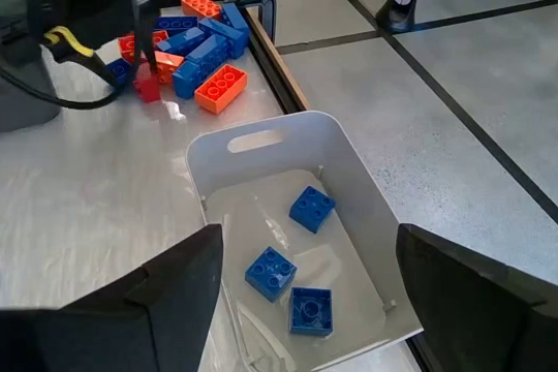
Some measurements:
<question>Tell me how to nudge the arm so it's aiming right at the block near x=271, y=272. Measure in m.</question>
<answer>left: 0.014; down: 0.110</answer>
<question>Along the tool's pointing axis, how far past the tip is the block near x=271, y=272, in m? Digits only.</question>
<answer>0.141</answer>
